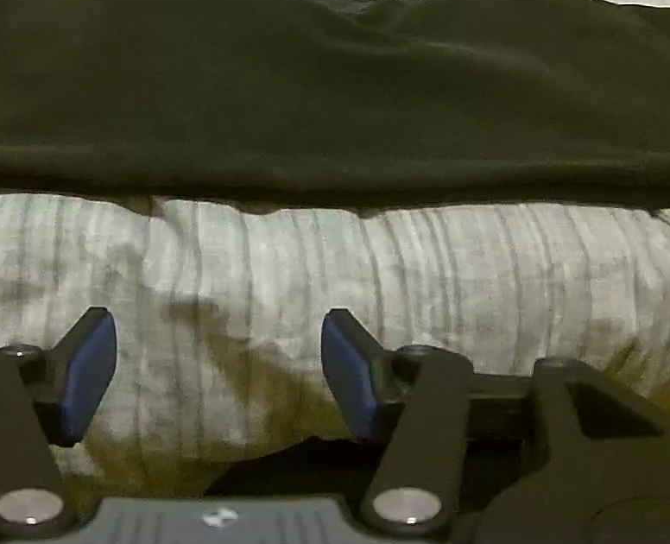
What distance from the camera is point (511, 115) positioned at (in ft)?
1.21

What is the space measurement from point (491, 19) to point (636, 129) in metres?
0.13

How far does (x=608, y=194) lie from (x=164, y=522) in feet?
1.14

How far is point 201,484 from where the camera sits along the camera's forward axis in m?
0.31

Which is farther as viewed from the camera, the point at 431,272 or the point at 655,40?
the point at 655,40

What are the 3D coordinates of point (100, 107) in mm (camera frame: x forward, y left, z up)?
(315, 122, 85)

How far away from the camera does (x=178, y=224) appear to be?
0.30 m

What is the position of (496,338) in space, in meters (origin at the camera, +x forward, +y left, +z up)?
(0.310, -0.079, -0.034)

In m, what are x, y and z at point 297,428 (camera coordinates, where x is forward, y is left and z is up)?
(0.298, 0.016, -0.074)

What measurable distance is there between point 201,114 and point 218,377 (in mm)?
137

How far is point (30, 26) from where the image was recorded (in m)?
0.34

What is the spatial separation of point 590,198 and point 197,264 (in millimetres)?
221

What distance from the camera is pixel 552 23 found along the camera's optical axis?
0.44 metres

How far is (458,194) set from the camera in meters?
0.33

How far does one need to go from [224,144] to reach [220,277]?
0.246 ft

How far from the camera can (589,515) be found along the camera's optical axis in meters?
0.06

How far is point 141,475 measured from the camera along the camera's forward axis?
0.30 metres

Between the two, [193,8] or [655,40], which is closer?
[193,8]

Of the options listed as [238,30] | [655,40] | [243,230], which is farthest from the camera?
[655,40]

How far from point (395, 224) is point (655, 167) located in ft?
0.57

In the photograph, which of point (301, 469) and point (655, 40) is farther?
point (655, 40)

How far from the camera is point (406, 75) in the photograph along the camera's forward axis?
36.7 centimetres

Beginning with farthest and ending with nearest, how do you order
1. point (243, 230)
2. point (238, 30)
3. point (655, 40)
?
point (655, 40) > point (238, 30) > point (243, 230)
